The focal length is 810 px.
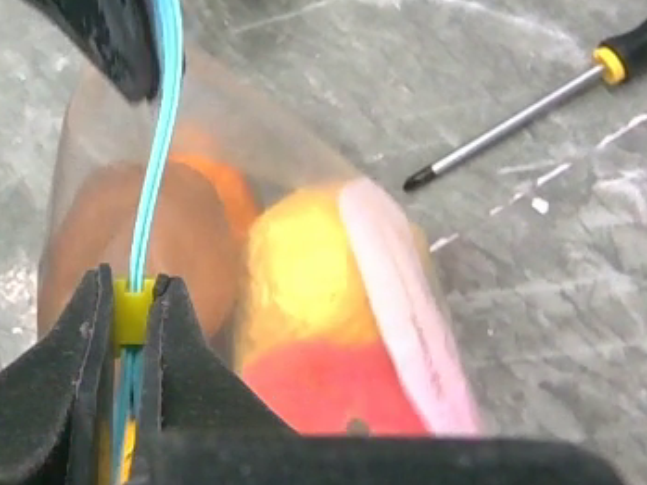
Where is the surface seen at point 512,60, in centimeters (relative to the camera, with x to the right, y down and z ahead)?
(8.5, -8.5, 38.8)

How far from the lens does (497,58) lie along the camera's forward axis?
389 mm

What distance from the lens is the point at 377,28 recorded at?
1.289 ft

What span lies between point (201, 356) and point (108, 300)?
0.092 feet

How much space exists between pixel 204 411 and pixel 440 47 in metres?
0.333

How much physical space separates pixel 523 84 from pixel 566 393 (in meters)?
0.137

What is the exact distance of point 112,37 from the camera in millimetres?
160

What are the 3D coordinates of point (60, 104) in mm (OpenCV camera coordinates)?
(-135, -71, 394)

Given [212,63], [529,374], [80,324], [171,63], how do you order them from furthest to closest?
[212,63] > [529,374] > [171,63] > [80,324]

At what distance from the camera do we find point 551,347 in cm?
37.0

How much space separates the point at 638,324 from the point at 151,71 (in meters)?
0.272

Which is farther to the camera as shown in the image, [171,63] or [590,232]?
[590,232]

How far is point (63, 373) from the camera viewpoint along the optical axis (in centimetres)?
9.2

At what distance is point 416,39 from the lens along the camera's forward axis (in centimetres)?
39.1

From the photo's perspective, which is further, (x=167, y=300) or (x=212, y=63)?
(x=212, y=63)

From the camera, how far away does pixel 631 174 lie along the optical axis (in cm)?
37.9

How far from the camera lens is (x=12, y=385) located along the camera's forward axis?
0.285 feet

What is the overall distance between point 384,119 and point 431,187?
0.039m

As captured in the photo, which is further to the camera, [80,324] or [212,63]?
[212,63]

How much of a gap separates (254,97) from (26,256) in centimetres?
13.8

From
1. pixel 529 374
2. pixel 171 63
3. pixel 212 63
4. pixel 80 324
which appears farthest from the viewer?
pixel 212 63

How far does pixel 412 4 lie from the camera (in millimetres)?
394

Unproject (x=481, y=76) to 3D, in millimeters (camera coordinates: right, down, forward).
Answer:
(71, -77, 388)
